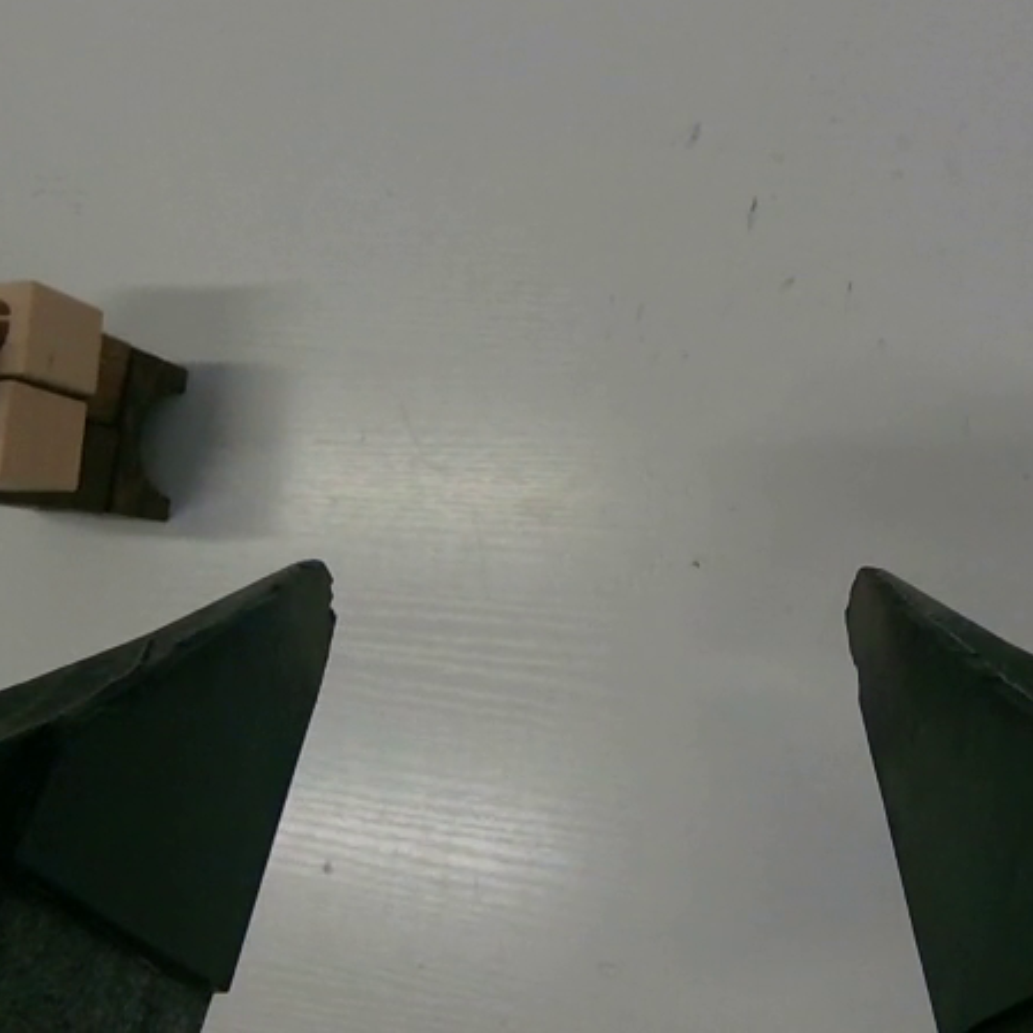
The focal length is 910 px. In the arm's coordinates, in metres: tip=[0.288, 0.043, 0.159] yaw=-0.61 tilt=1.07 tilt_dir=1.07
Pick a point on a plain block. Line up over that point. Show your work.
Plain block: at (19, 440)
Where the gripper would land: (702, 616)
Gap right in the image: about -0.197 m
Gap up in the image: about 0.051 m
Image right, in the arm's axes = (cos(yaw), sin(yaw)) = (cos(-0.61), sin(-0.61)) = (0.820, -0.573)
Image up, in the arm's axes = (-sin(yaw), cos(yaw)) = (0.573, 0.820)
Move = gap right * image right + gap up * image up = -0.197 * (0.820, -0.573) + 0.051 * (0.573, 0.820) = (-0.132, 0.155) m
New position = tip + move = (0.288, 0.043) + (-0.132, 0.155) = (0.156, 0.198) m
Distance to move = sqrt((-0.132)^2 + 0.155^2) = 0.204 m
Lined up to begin with (within 0.02 m)? 0.204 >= 0.02, so no
